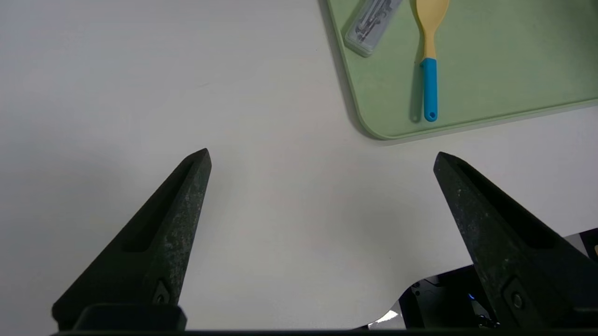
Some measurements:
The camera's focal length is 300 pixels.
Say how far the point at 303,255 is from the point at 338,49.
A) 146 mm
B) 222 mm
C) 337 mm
B

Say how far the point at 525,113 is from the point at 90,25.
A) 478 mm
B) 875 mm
A

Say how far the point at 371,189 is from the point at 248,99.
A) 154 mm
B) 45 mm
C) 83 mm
A

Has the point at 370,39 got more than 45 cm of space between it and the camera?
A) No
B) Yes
A

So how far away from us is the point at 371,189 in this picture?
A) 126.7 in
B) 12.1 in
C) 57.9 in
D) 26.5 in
B

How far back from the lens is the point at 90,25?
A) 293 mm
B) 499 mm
A

